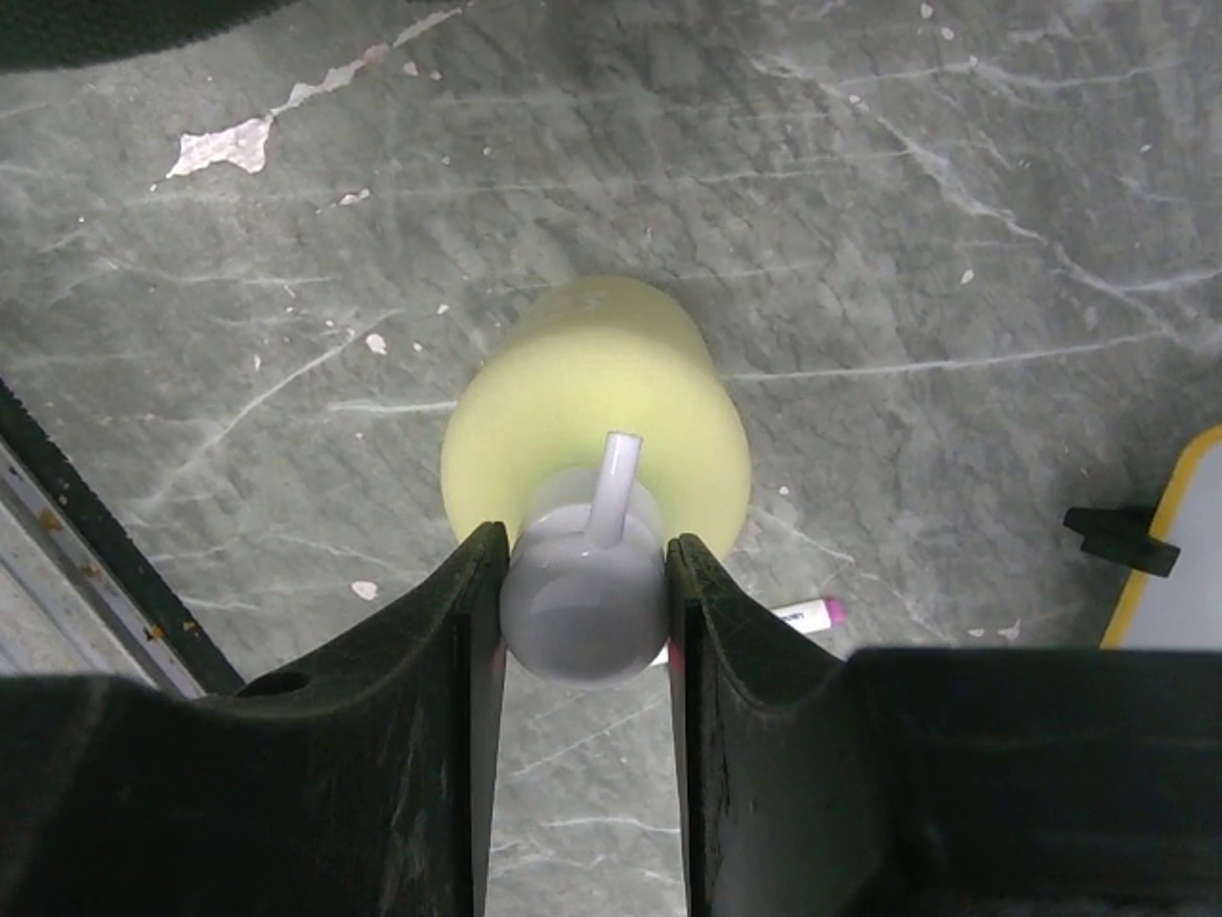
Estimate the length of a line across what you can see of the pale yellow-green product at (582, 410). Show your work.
Actual span ~ 6.6 cm
Edge pixels: (460, 402), (740, 421)
Apparent span = sqrt((740 - 460)**2 + (421 - 402)**2) = 281 px
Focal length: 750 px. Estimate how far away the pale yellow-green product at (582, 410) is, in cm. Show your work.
Depth = focal length * actual span / apparent span = 750 * 6.6 / 281 = 17.6 cm
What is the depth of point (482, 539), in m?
0.132
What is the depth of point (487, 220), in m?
0.270
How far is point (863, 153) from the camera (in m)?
0.268
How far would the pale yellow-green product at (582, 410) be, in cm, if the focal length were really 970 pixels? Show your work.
Depth = focal length * actual span / apparent span = 970 * 6.6 / 281 = 22.8 cm
